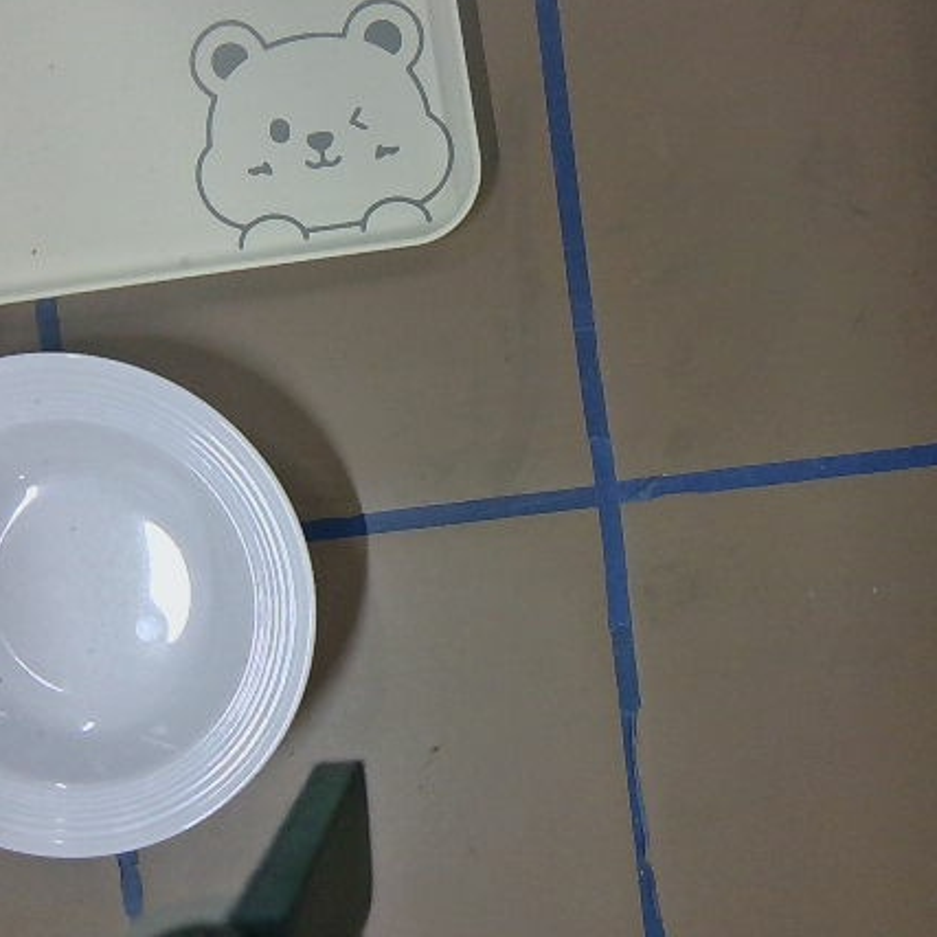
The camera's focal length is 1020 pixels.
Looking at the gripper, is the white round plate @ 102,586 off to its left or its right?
left
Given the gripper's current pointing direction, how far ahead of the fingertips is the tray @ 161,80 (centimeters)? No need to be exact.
approx. 32 centimeters
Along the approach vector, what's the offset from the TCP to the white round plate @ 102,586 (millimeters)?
approx. 307 millimeters
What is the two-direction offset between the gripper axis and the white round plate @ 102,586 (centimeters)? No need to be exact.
left by 24 centimeters and down by 6 centimeters
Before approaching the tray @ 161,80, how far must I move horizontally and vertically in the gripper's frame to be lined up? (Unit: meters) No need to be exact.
left by 0.21 meters and up by 0.17 meters
